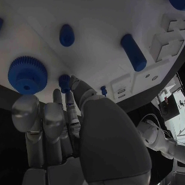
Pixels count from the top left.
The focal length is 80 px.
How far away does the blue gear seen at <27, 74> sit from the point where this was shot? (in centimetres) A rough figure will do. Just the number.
9

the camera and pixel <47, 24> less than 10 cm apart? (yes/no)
Yes

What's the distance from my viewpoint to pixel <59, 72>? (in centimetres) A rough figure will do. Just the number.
12

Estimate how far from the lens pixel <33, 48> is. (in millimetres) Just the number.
78

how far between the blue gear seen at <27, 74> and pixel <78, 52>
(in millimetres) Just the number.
70

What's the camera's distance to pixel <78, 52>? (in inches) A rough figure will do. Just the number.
4

